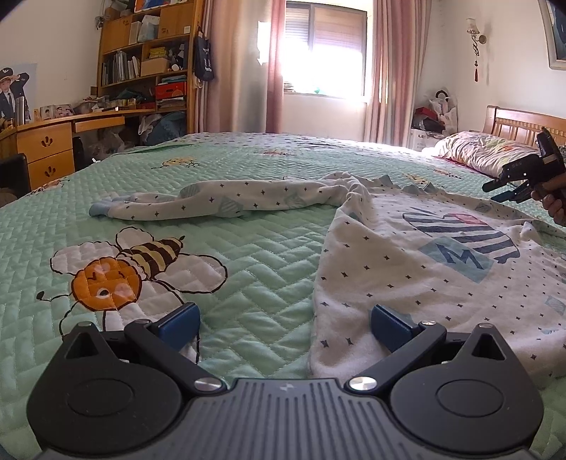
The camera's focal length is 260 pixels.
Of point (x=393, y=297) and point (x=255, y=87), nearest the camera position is point (x=393, y=297).
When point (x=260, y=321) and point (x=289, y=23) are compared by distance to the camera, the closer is point (x=260, y=321).
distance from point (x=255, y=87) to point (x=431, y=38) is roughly 2.04 metres
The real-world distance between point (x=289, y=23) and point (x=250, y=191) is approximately 3.53 metres.
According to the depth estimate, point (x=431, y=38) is 1.88 metres from the camera.
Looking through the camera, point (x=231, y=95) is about 2.05 metres away.
